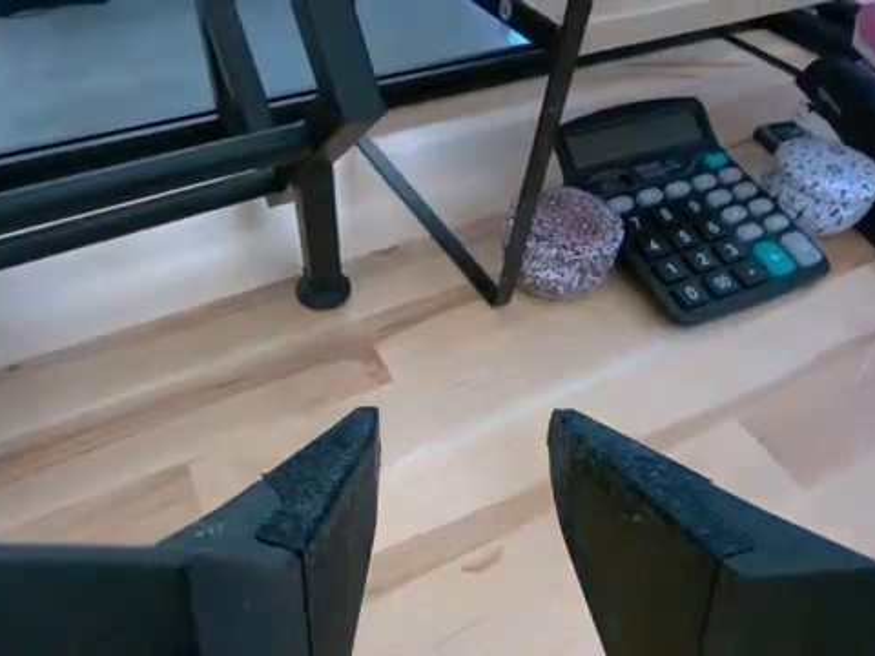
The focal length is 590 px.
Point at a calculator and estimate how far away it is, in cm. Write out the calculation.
Pixel: (719, 254)
Edge pixels: (602, 112), (759, 303)
Size in pixels = sqrt((759 - 602)**2 + (303 - 112)**2) = 247 px
Physical size ~ 14.9 cm
Depth = focal length * physical size / size in pixels = 590 * 14.9 / 247 = 35.6 cm
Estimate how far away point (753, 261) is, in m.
0.336
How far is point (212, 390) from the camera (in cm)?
28.7
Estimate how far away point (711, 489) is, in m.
0.072
